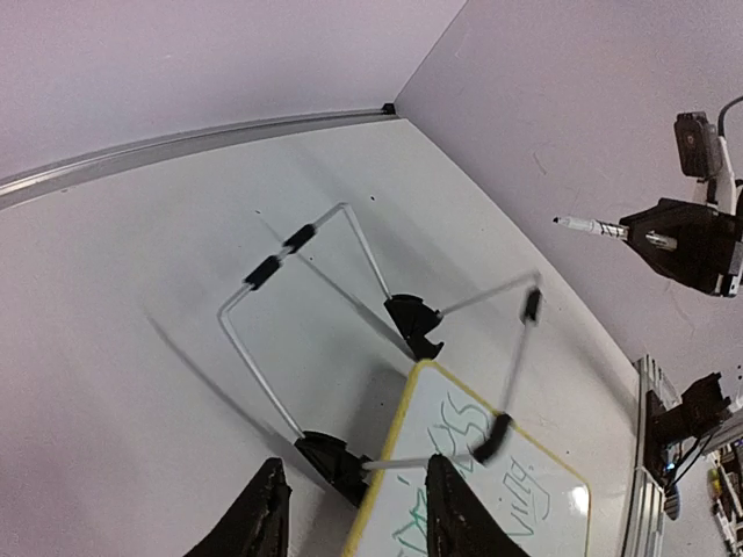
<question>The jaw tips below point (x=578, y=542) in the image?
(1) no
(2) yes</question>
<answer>1</answer>
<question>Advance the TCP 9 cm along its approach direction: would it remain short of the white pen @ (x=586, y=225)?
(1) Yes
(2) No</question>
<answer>1</answer>
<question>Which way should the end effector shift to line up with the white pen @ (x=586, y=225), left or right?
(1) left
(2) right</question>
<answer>2</answer>
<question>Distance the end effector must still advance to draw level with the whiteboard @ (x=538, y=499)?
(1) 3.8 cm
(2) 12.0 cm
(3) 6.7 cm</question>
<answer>2</answer>
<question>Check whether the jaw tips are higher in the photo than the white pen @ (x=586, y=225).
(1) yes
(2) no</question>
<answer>2</answer>
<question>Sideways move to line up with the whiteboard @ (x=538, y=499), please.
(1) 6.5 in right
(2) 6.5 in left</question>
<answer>1</answer>
